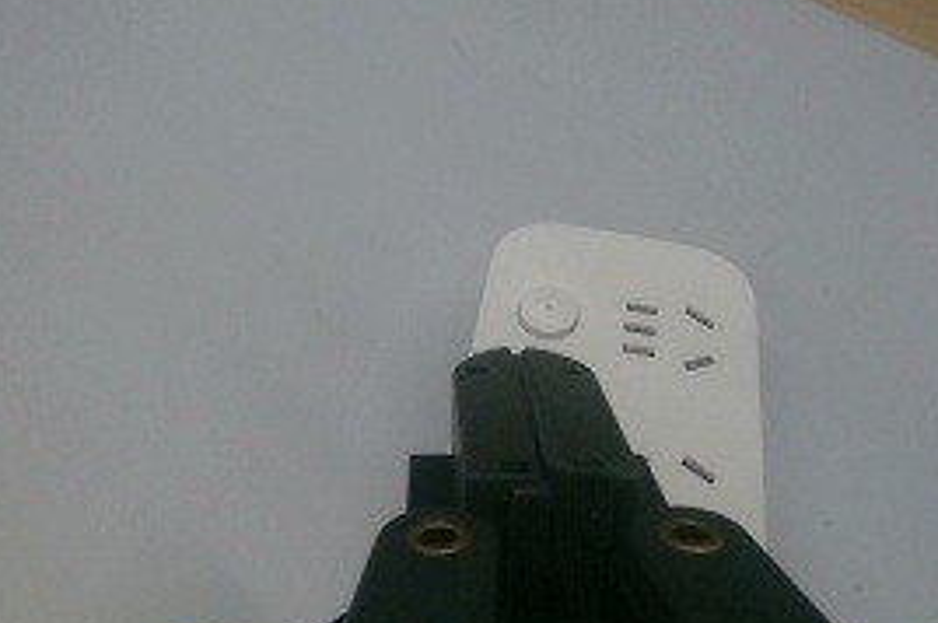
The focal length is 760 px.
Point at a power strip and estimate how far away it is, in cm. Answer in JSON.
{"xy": [628, 302], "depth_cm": 18.5}
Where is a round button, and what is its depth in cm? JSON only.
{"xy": [551, 306], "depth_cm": 18.2}
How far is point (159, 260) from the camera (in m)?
0.229
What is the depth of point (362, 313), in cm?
22.0
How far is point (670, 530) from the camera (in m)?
0.072
